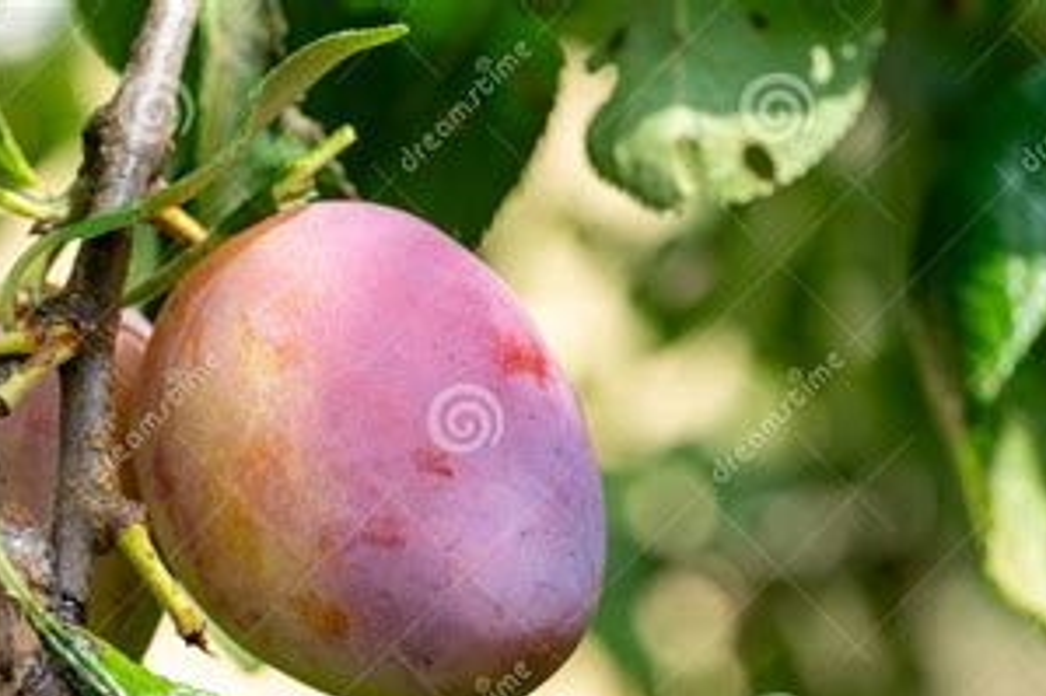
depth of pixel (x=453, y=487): 16.3 inches.
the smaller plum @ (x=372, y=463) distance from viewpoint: 16.2 inches.
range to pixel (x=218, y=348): 16.7 inches.
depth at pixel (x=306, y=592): 16.2 inches.
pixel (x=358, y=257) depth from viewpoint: 16.9 inches.
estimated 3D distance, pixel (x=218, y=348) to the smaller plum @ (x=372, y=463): 0.9 inches.
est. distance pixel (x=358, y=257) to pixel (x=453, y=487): 1.2 inches.
